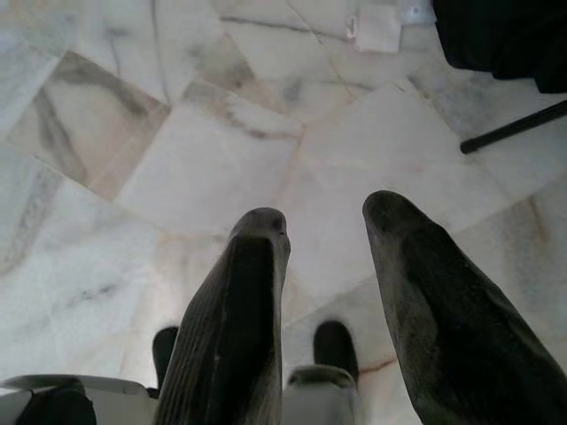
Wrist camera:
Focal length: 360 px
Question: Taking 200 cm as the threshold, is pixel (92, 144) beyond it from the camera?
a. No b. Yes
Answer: a. No

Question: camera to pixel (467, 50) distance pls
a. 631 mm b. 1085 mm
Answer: a. 631 mm

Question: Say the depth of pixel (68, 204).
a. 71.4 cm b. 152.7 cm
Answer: a. 71.4 cm

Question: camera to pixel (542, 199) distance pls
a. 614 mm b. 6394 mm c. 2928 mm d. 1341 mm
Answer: a. 614 mm

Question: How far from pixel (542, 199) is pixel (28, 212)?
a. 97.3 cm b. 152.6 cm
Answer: a. 97.3 cm

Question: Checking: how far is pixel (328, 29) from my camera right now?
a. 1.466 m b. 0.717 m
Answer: b. 0.717 m

